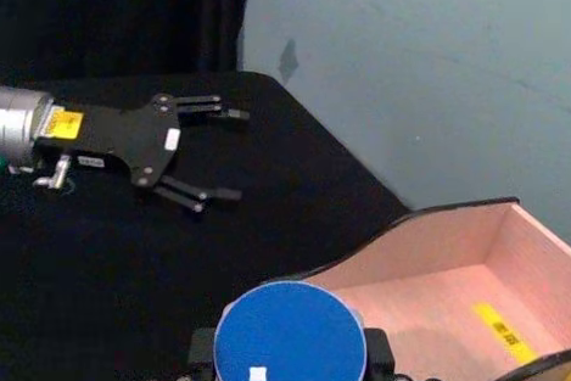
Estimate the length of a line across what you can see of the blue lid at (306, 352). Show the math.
Actual size ≈ 4.5 cm
Endpoints: (214, 352), (365, 352)
Size in the image = 365 - 214 = 151 px
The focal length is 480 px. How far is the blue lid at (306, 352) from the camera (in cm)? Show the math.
Depth = focal length × actual size / size in the image = 480 × 4.5 / 151 = 14.3 cm
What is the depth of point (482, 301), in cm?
31.5
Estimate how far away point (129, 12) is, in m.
0.851
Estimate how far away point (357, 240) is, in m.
0.488
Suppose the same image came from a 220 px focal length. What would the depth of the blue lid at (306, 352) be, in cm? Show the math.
Depth = focal length × actual size / size in the image = 220 × 4.5 / 151 = 6.6 cm
